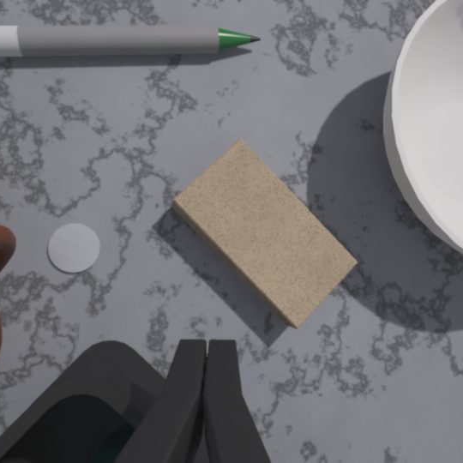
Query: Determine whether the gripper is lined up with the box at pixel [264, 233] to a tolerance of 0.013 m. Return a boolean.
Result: False
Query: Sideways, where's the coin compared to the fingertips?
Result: Looks like 0.075 m left.
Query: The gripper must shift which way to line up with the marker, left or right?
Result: I'm going with left.
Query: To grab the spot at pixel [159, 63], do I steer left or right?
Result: Hmm, left.
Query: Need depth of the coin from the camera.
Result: Roughly 0.200 m.
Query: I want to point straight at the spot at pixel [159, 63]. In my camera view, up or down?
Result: Up.
